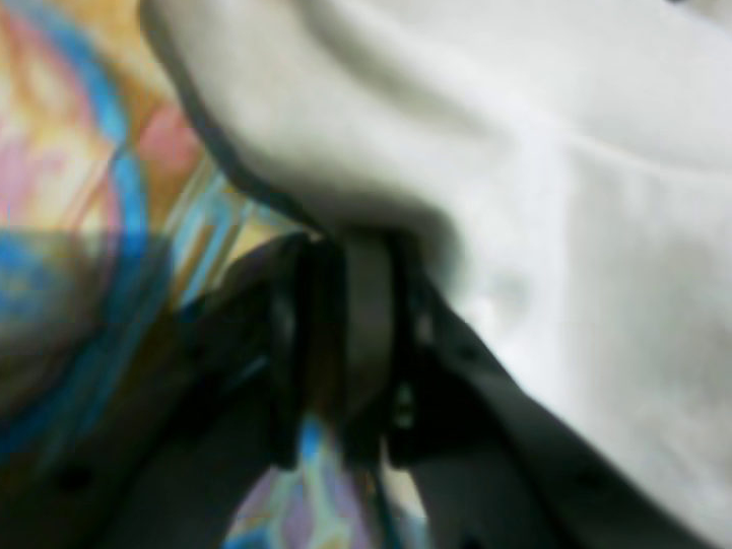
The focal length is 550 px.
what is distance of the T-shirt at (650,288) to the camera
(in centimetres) 16.1 cm.
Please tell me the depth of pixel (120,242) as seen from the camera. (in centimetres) 10.5 cm.
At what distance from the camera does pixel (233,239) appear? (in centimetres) 11.3 cm.
